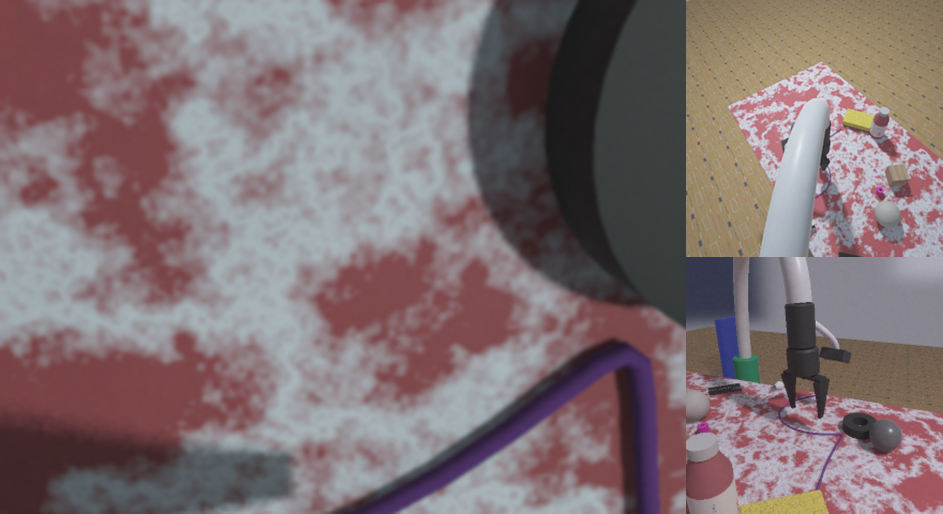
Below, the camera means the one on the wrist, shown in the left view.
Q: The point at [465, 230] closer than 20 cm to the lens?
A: yes
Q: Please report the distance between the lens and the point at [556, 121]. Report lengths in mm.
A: about 124 mm
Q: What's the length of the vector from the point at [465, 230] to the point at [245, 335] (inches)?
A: about 1.6 in
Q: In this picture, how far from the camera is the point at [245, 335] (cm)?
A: about 13.4 cm
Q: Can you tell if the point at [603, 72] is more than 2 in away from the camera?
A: yes
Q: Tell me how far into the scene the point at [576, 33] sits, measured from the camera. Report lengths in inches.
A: about 4.8 in
